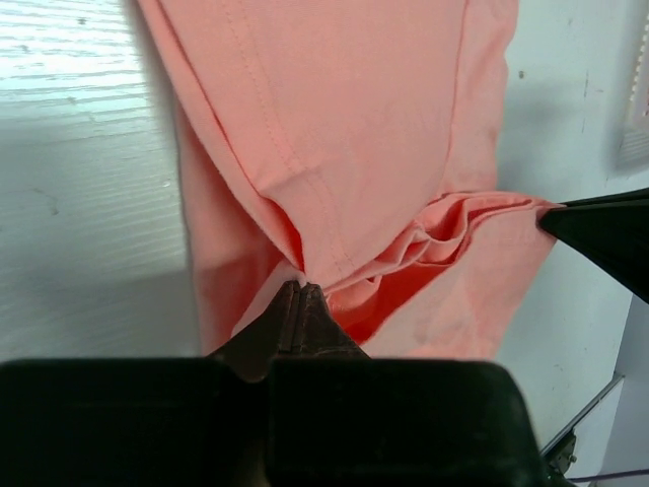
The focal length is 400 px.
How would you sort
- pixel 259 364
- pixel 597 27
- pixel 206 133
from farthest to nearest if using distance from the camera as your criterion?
1. pixel 597 27
2. pixel 206 133
3. pixel 259 364

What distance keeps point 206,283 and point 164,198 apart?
43 millimetres

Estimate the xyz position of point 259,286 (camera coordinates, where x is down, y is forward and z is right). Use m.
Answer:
(0.019, 0.198, -0.029)

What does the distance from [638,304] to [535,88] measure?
20.53 inches

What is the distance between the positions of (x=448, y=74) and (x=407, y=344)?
16.5cm

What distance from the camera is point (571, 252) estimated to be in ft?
1.417

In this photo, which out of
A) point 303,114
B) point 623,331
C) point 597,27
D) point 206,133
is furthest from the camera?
point 623,331

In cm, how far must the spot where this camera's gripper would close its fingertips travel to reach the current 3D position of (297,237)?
4.0

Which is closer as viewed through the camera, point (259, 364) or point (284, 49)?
point (259, 364)

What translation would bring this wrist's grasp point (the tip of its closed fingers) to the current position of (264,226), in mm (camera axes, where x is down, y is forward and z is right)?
(-26, 22, -17)

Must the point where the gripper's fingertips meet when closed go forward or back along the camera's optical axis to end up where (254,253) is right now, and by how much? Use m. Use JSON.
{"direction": "forward", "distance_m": 0.042}

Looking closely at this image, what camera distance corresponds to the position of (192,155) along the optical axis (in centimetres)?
16.6

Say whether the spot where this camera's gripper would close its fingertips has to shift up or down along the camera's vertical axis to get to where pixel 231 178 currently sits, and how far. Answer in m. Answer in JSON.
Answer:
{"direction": "up", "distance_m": 0.046}

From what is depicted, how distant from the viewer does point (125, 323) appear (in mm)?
172

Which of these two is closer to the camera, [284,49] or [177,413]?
[177,413]

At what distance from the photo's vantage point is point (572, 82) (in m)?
0.342

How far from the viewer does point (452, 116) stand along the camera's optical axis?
0.250 meters

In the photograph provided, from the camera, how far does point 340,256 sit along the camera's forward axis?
196 millimetres

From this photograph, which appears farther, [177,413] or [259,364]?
[259,364]

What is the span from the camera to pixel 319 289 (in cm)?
13.5

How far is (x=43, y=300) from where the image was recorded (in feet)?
0.499

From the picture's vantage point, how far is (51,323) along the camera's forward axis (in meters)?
0.155

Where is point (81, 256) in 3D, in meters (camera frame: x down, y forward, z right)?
(0.003, 0.156, -0.093)

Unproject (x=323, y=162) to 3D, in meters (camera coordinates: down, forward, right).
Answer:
(-0.041, 0.194, 0.003)

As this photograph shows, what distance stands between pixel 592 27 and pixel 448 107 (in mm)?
209

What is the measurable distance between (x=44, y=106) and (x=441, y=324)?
0.776ft

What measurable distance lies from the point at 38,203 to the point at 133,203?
3.2 centimetres
